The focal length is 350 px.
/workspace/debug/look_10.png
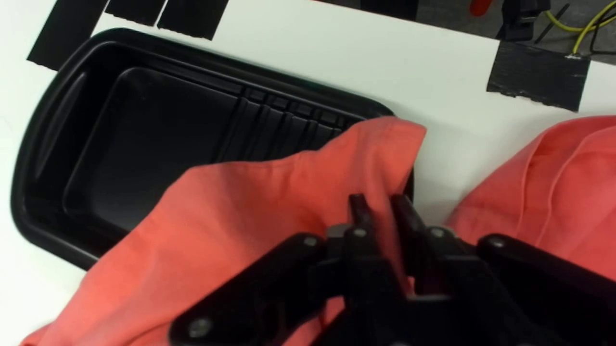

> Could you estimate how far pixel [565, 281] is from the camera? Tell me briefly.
The depth is 100 millimetres.
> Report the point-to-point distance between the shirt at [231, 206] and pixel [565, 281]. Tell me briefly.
144 millimetres
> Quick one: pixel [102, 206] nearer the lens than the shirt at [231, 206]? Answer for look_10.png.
no
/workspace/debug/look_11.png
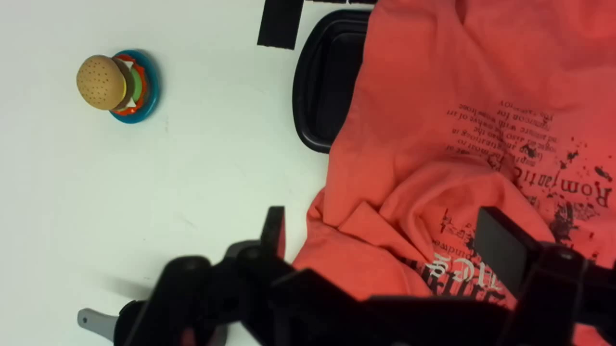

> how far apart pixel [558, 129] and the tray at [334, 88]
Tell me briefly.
Somewhere around 222 millimetres.
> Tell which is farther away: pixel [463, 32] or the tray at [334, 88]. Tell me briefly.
Probably the tray at [334, 88].
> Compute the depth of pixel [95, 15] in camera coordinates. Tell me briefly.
Looks like 507 millimetres.
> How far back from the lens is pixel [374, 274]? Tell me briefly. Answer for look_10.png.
Close to 97 millimetres.
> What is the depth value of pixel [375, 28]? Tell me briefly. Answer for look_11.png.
Pixel [375, 28] sits about 360 millimetres away.
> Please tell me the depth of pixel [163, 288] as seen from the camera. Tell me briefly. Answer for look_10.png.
Estimated at 181 millimetres.
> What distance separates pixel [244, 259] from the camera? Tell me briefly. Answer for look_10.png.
It's about 173 millimetres away.
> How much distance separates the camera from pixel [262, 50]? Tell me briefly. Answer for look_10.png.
249 millimetres from the camera.
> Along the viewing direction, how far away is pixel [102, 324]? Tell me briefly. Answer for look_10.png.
Looks like 190 millimetres.
